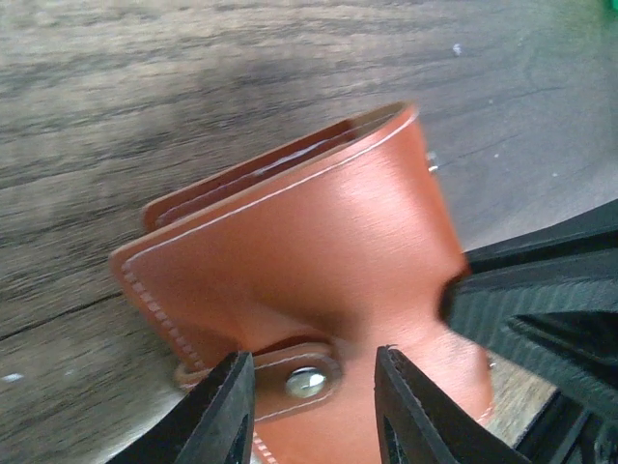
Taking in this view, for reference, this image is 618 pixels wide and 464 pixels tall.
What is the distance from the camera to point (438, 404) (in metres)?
0.064

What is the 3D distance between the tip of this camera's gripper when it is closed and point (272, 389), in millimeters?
12

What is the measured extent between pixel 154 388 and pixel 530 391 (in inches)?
9.14

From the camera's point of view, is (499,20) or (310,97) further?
(499,20)

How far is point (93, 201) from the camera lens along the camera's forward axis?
91 mm

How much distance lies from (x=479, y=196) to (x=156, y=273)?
0.161 meters

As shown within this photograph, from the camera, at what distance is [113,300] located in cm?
9.4

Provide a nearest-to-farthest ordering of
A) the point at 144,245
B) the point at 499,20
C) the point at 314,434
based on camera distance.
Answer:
the point at 144,245 < the point at 314,434 < the point at 499,20

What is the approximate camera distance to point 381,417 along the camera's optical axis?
0.088 meters

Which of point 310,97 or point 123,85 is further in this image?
point 310,97

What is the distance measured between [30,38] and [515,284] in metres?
0.128

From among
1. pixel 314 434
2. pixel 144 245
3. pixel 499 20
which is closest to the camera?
pixel 144 245

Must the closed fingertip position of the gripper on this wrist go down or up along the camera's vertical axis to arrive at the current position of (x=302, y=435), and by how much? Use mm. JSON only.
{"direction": "down", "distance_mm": 23}

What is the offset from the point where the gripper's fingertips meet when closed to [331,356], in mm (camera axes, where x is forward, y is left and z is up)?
(1, -4, 4)

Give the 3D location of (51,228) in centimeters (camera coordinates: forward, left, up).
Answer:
(8.6, 6.0, 0.2)

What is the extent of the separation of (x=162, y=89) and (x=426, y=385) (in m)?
0.094

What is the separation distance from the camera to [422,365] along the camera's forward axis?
10.9 centimetres

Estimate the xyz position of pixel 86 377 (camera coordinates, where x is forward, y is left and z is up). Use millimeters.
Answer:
(92, 55, -35)

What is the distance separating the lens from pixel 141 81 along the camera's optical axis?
0.314 feet

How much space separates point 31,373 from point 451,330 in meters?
0.106

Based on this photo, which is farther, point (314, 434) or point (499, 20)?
point (499, 20)

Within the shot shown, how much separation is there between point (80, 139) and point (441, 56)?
14.8cm

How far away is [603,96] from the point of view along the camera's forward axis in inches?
11.07

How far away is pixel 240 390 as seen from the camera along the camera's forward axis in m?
0.080

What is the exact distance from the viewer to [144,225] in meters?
0.096

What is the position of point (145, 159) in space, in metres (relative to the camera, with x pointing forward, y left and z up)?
(0.097, 0.043, 0.019)

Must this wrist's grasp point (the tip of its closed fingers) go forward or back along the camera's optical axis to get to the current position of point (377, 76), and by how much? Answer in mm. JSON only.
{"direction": "forward", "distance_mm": 49}
